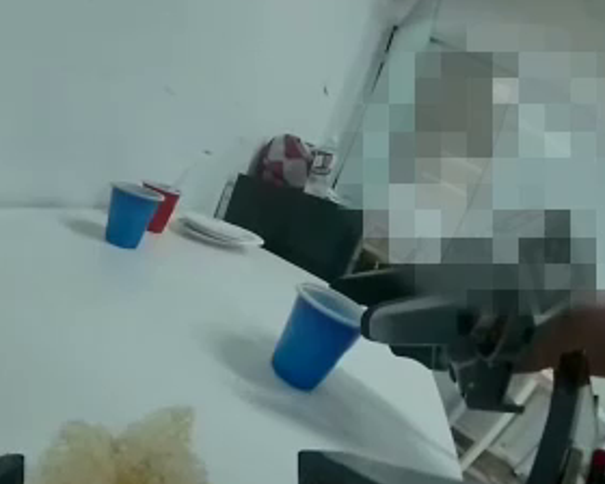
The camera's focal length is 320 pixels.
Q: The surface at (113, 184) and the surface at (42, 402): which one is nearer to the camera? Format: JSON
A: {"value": "surface at (42, 402)"}
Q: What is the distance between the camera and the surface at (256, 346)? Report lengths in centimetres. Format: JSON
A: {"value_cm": 30.4}
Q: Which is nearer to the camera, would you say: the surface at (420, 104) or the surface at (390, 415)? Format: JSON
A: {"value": "surface at (390, 415)"}
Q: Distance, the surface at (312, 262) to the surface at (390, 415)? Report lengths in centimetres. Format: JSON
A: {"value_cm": 63.8}
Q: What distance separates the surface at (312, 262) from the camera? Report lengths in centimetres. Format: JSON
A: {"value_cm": 93.2}
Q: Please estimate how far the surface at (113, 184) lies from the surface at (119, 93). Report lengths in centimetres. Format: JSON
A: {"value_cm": 20.8}
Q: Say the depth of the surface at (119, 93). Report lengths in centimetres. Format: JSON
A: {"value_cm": 46.9}
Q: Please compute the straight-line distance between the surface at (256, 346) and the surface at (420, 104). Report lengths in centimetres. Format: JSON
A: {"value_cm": 321.6}
